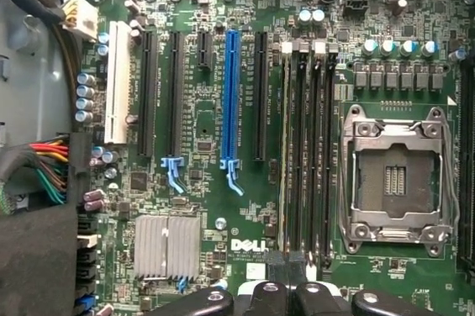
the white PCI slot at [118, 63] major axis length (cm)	9
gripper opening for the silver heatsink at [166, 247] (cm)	4
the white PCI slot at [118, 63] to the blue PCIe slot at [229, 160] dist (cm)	10
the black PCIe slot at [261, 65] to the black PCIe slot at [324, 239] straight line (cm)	13
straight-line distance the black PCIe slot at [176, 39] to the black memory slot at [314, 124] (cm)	11
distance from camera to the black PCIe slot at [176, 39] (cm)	23
